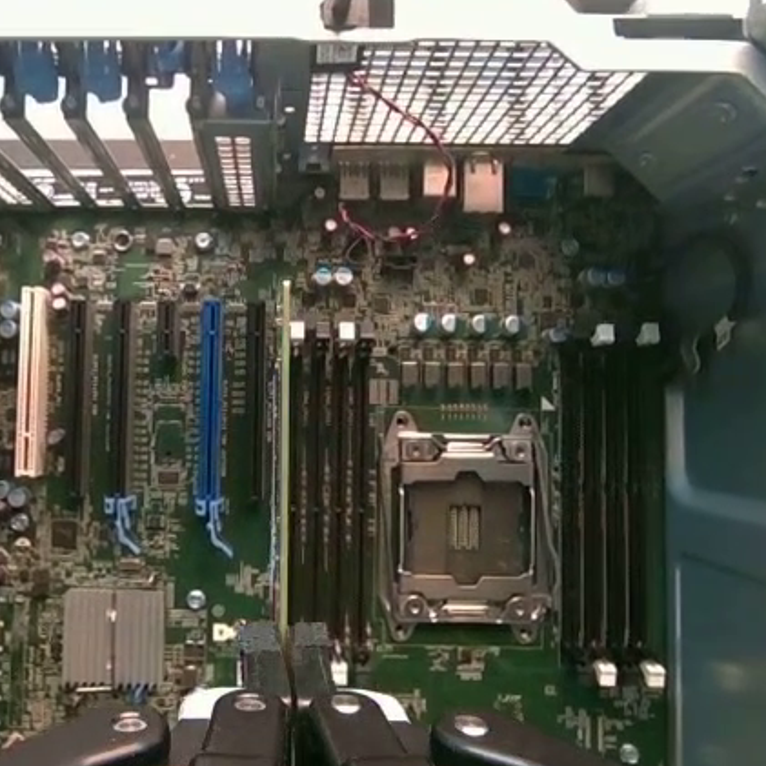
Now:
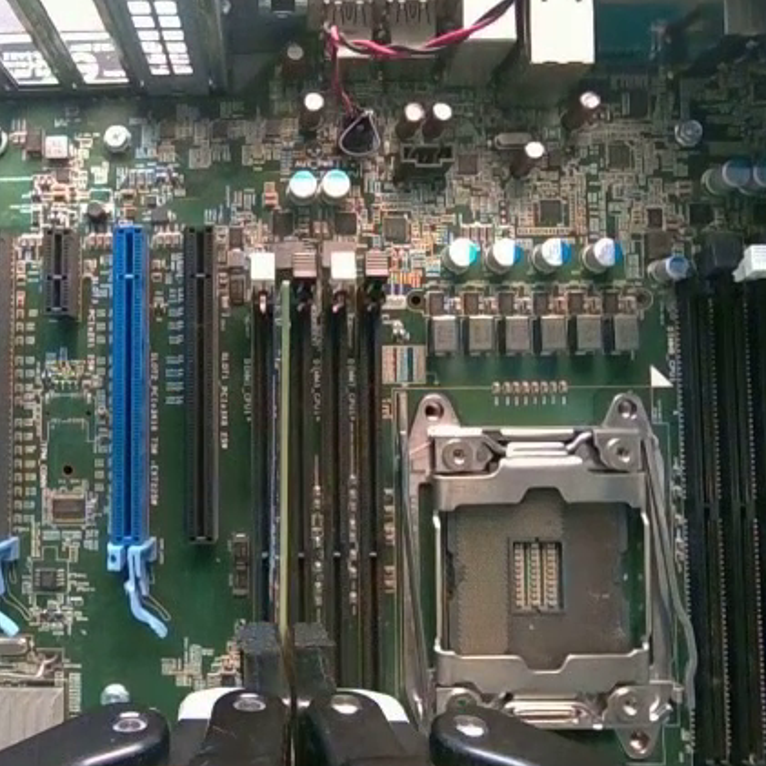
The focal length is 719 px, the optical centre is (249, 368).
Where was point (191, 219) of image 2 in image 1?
[251, 295]
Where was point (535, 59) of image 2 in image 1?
[466, 209]
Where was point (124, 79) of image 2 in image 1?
[210, 203]
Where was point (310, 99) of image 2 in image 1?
[328, 223]
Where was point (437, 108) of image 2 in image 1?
[409, 230]
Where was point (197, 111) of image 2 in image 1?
[256, 225]
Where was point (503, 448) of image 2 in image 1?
[444, 446]
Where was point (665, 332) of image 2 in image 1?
[551, 375]
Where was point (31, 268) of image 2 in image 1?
[146, 323]
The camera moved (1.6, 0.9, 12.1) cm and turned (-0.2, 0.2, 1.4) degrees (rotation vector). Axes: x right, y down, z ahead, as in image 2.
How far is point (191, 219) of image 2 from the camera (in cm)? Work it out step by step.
Match in image 1: (251, 295)
Lens distortion: small
Without the rotation = (251, 295) rotated by (0.2, -0.2, -1.4) degrees = (247, 292)
Shift in y = 292 - 219 = 73 px
Pixels from centre = 292 - 368 = -76 px
Depth = (focal length · move down - pixels from centre · move ahead) / shift = (719 · 0.9 - (-76) · 12.1) / 73 = (647.1 - (-919.6)) / 73 = 1566.7 / 73 = 21.5 cm
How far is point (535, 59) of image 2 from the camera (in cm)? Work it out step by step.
Match in image 1: (466, 209)
Lens distortion: small
Without the rotation = (466, 209) rotated by (0.2, -0.2, -1.4) degrees = (459, 201)
Shift in y = 201 - 59 = 142 px
Pixels from centre = 201 - 368 = -167 px
Depth = (focal length · move down - pixels from centre · move ahead) / shift = (719 · 0.9 - (-167) · 12.1) / 142 = (647.1 - (-2020.7)) / 142 = 2667.8 / 142 = 18.8 cm
